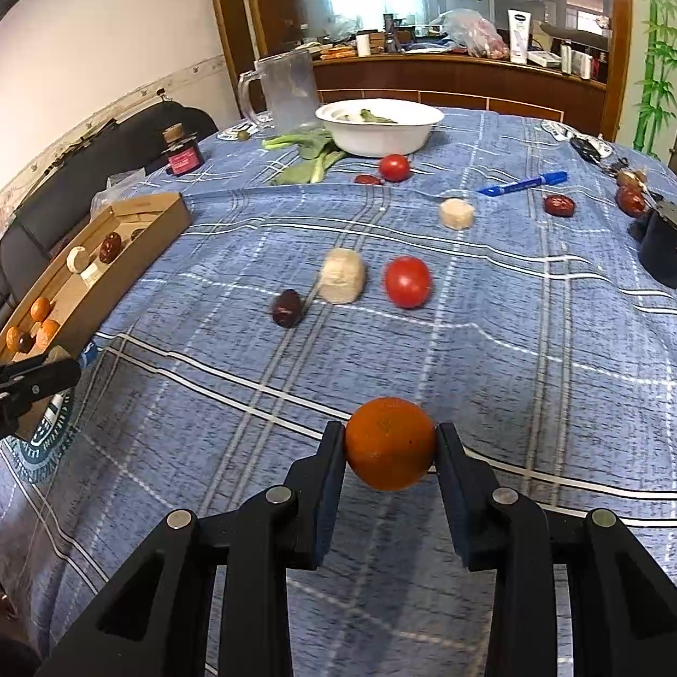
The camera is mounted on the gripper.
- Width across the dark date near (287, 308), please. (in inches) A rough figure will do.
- 1 in wide.
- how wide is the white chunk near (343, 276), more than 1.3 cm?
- Yes.
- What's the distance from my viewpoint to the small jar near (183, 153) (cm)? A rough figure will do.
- Roughly 41 cm from the viewpoint.
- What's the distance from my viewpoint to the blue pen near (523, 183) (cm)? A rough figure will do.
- Around 29 cm.
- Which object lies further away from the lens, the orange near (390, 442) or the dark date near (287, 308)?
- That would be the dark date.
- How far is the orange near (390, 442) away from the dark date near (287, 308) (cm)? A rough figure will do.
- The distance is about 13 cm.
